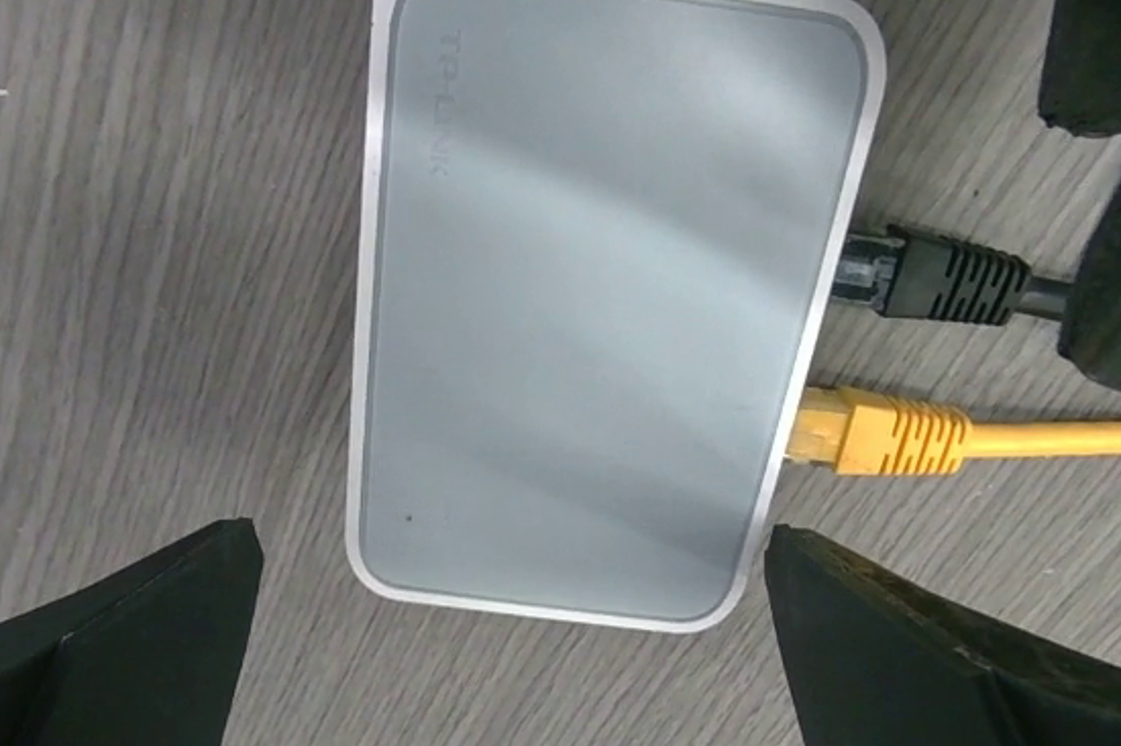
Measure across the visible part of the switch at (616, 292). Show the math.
True size ≈ 6.9 cm
Edge pixels: (359, 261), (822, 317)
Size in the image = √((822 − 359)² + (317 − 261)²) = 466 px
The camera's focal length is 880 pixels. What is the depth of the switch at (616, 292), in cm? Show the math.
Depth = focal length × true size ÷ size in the image = 880 × 6.9 ÷ 466 = 13.0 cm
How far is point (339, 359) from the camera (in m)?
0.159
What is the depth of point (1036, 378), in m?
0.158
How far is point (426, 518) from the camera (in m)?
0.146
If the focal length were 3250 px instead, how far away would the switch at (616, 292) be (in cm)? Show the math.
Depth = focal length × true size ÷ size in the image = 3250 × 6.9 ÷ 466 = 48.1 cm
